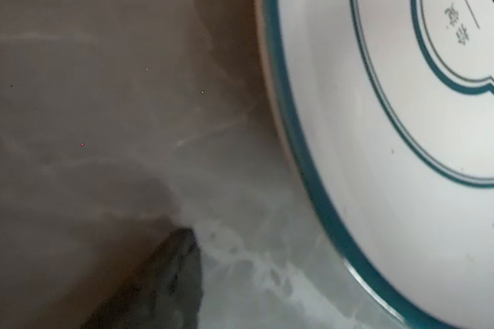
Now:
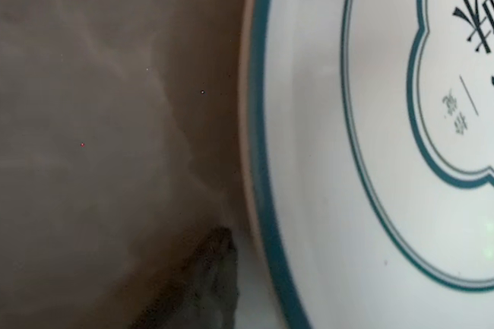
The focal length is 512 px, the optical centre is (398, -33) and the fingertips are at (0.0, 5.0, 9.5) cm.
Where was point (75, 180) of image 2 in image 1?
[110, 56]
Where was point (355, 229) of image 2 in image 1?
[365, 120]
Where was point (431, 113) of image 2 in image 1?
[434, 23]
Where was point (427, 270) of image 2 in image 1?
[433, 164]
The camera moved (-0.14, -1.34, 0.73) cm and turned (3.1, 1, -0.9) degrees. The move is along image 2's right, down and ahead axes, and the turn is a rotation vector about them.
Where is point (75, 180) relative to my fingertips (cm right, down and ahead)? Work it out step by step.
In image 1: (110, 56)
Lens distortion: small
Corrected for the turn = (110, 56) rotated by (-3.1, -1, 0.9) degrees = (93, 81)
Parallax in y = 81 - 180 = -99 px
Pixels from centre = 81 - (-33) = 114 px
Depth = (focal length * move down - pixels from centre * move ahead) / parallax = (512 * (-1.34) - 114 * 0.73) / (-99) = (-686.08 - 83.22) / (-99) = -769.3 / (-99) = 7.8 cm
Right of the camera ~ -4.9 cm
Down from the camera ~ 3.0 cm
From the fingertips = (right, down, depth) - fingertips = (-4.9, 3.0, 7.8) - (0.0, 5.0, 9.5) = (-4.9, -2.0, -1.7) cm
Between the fingers? no
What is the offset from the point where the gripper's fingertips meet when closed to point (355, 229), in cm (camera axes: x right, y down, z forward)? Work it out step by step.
In image 1: (365, 120)
Lens distortion: small
Corrected for the turn = (365, 120) rotated by (-3.1, -1, 0.9) degrees = (353, 150)
Parallax in y = 150 - 229 = -79 px
Pixels from centre = 150 - (-33) = 183 px
Depth = (focal length * move down - pixels from centre * move ahead) / parallax = (512 * (-1.34) - 183 * 0.73) / (-79) = (-686.08 - 133.59) / (-79) = -819.67 / (-79) = 10.4 cm
Right of the camera ~ -0.9 cm
Down from the camera ~ 5.0 cm
From the fingertips = (right, down, depth) - fingertips = (-0.9, 5.0, 10.4) - (0.0, 5.0, 9.5) = (-0.9, 0.0, 0.9) cm
Between the fingers? maybe
